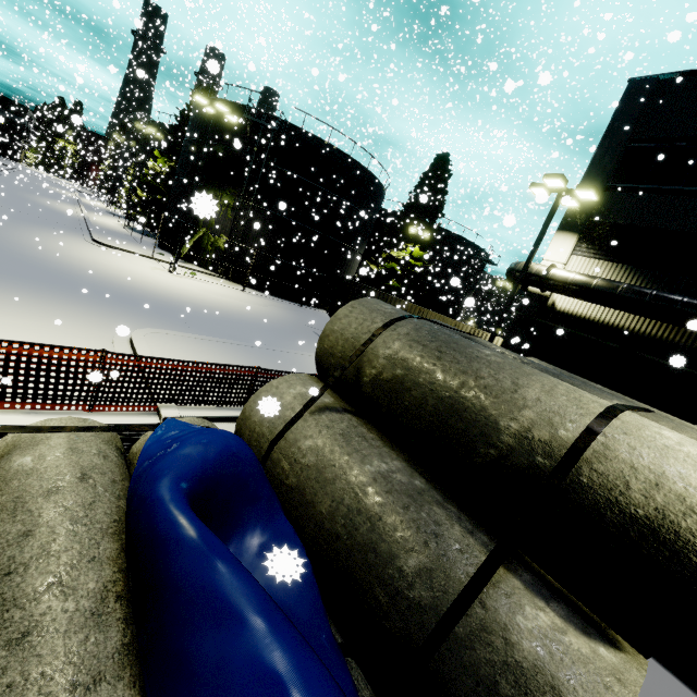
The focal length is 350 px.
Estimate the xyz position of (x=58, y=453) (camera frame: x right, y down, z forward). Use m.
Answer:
(-2.35, 0.85, 2.82)

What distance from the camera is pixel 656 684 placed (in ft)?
17.3

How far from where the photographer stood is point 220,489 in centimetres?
256

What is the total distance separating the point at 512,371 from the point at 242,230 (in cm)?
2601

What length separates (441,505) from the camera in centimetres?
405

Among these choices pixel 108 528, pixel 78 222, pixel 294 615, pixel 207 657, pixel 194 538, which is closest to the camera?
pixel 207 657

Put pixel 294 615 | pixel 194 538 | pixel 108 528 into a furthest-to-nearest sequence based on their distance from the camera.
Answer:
1. pixel 108 528
2. pixel 294 615
3. pixel 194 538

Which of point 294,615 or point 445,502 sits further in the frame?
point 445,502

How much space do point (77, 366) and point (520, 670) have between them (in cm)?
714

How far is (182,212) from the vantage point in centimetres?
2781

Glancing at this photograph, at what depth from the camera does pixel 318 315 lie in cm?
2831

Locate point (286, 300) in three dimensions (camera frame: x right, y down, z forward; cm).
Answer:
(-510, -402, 2891)

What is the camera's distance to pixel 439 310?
41906mm

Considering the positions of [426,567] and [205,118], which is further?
[205,118]

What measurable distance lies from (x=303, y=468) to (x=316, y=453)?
0.26m

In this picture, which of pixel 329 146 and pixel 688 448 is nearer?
pixel 688 448

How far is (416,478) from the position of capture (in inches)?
174

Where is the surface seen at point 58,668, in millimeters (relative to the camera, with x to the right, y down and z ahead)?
(-1361, 1498, 1634)

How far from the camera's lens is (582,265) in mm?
14523

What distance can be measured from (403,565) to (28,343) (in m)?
6.35

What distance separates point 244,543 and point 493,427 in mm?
2859

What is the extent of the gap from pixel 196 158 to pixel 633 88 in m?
26.9

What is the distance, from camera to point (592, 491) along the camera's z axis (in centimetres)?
322
